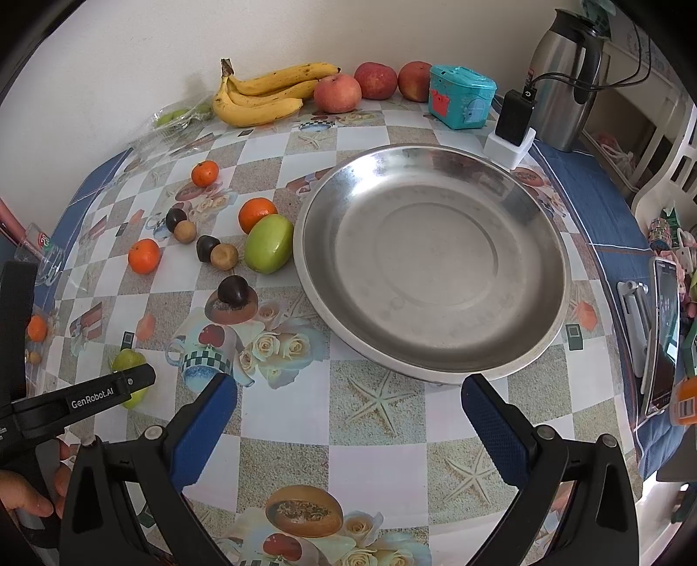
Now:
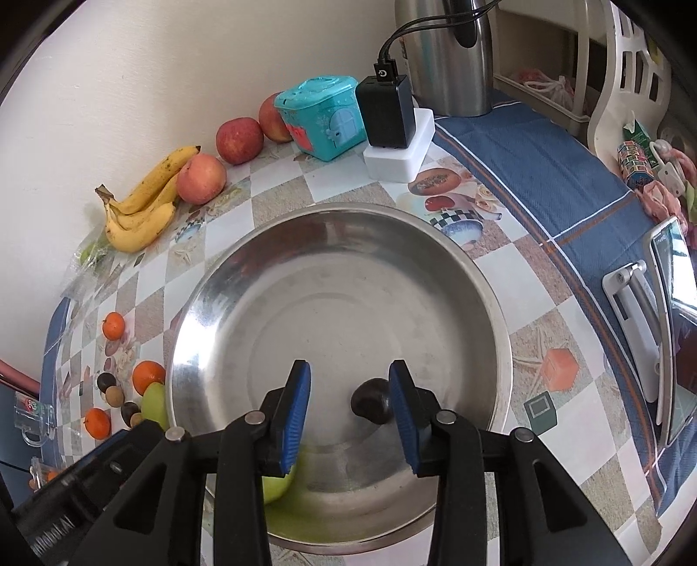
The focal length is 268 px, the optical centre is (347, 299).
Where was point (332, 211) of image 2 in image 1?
[471, 158]
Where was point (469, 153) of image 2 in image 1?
[551, 170]
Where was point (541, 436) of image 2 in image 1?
[573, 352]
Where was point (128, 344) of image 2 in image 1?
[217, 192]
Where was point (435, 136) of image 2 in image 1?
[530, 149]
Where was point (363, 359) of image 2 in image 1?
[473, 255]
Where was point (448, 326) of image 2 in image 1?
[529, 256]
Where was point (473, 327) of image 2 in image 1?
[547, 258]
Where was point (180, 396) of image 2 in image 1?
[310, 229]
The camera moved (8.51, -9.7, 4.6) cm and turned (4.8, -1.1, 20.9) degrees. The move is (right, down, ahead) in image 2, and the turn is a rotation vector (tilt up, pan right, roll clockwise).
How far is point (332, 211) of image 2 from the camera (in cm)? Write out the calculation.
In image 1: (471, 158)
Lens distortion: too large to triangulate
Depth by eye ≈ 19.0 cm
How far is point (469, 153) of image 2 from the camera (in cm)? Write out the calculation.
In image 1: (551, 170)
Lens distortion: too large to triangulate
Depth by eye ≈ 22.9 cm
